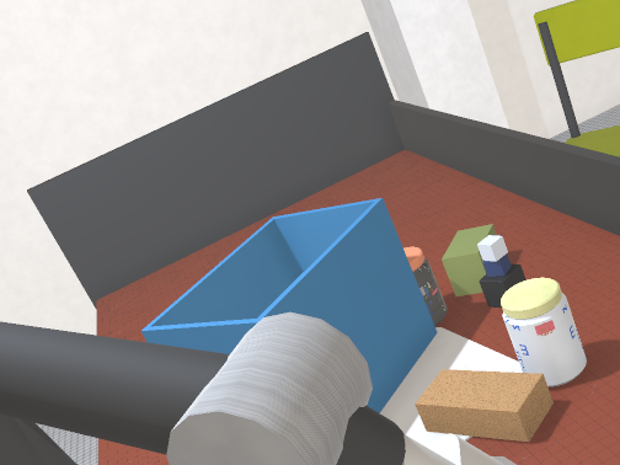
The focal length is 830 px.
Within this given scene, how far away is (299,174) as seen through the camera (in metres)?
2.075

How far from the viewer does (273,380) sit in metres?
0.436

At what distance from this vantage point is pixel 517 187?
1.533 meters

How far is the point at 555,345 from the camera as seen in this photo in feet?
3.058

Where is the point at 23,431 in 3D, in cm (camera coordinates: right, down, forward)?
(-24.1, 16.8, 70.8)

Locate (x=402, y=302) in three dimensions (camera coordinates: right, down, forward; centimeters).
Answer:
(12.7, 9.5, 113.2)

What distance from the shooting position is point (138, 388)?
49.3 cm

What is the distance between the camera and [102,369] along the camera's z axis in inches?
20.39

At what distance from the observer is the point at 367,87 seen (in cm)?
206.6

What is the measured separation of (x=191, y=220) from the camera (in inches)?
80.22

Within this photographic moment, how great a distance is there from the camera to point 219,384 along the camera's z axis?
443mm

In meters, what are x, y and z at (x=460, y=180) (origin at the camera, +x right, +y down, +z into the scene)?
(0.316, -0.110, 1.748)
